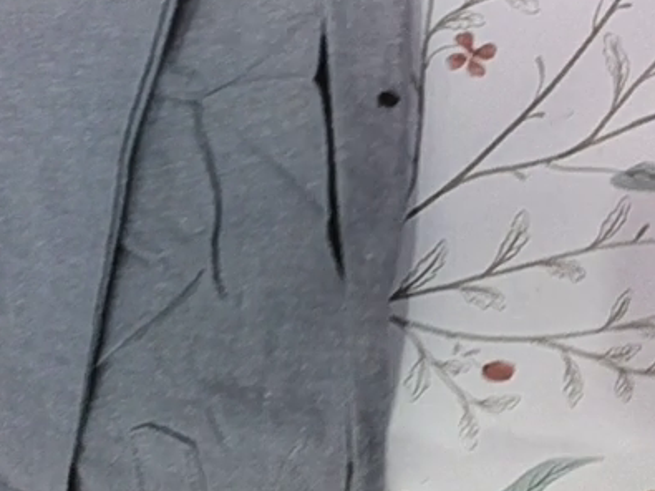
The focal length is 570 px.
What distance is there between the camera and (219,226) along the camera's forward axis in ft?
0.49

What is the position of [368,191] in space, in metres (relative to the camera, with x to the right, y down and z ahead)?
(0.010, -0.013, 0.141)

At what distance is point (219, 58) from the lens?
0.487 ft

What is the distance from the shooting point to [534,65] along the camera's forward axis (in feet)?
0.43

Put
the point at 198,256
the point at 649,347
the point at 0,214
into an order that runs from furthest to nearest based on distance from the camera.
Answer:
the point at 0,214, the point at 198,256, the point at 649,347

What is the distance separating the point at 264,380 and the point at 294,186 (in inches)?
2.05

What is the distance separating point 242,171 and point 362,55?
0.04 metres

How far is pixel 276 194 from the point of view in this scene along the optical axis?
146 mm

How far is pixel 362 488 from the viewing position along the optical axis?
14.5 centimetres

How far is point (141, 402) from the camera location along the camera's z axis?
6.27 inches

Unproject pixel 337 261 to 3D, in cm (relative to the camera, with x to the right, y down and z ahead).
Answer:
(0.2, 0.4, 14.2)

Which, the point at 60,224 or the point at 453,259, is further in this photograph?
the point at 60,224

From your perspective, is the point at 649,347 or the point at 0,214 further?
the point at 0,214

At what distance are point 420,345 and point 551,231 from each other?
0.04 meters

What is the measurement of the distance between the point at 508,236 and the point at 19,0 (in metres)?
0.18

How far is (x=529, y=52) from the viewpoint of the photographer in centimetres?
13.1

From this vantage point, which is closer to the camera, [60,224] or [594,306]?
[594,306]

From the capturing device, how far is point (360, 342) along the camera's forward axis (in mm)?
140

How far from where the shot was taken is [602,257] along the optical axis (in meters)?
0.13

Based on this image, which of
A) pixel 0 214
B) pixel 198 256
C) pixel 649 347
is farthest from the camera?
pixel 0 214

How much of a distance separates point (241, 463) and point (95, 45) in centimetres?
13.4

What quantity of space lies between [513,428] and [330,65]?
0.10m

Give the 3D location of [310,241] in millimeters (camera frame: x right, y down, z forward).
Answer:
(-4, -1, 143)
